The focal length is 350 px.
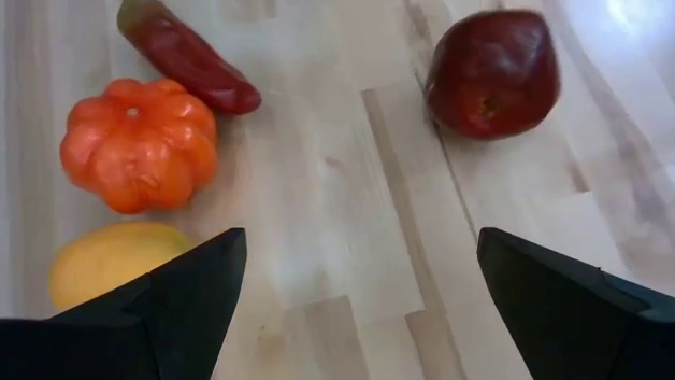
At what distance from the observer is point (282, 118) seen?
0.819ft

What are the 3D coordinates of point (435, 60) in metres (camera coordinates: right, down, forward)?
(0.059, -0.077, 0.209)

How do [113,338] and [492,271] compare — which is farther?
[492,271]

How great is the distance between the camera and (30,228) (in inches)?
9.04

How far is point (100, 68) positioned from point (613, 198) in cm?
37.8

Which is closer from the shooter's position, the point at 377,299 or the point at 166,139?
the point at 166,139

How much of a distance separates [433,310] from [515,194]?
0.311ft

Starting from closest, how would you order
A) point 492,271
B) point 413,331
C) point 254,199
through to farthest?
point 492,271 → point 413,331 → point 254,199

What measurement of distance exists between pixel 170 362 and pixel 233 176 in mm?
181

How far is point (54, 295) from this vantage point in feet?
0.566

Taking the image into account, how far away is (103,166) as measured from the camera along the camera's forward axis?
175 millimetres

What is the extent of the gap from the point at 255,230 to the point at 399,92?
5.55 inches

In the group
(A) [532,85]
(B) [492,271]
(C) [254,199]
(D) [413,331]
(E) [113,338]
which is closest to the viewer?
(E) [113,338]

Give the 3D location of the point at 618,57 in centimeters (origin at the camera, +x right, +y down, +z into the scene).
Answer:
(21.2, -10.0, 26.0)

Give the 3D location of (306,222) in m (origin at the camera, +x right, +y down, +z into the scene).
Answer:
(-0.020, 0.021, 0.230)

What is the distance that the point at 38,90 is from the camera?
10.14 inches

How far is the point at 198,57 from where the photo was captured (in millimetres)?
227

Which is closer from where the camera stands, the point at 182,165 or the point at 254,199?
the point at 182,165

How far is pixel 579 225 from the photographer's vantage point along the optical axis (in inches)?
8.93

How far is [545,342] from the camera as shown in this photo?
0.079 m

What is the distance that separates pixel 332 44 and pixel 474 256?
18.3 centimetres

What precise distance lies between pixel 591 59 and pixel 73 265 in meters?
0.360

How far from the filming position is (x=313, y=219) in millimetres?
230
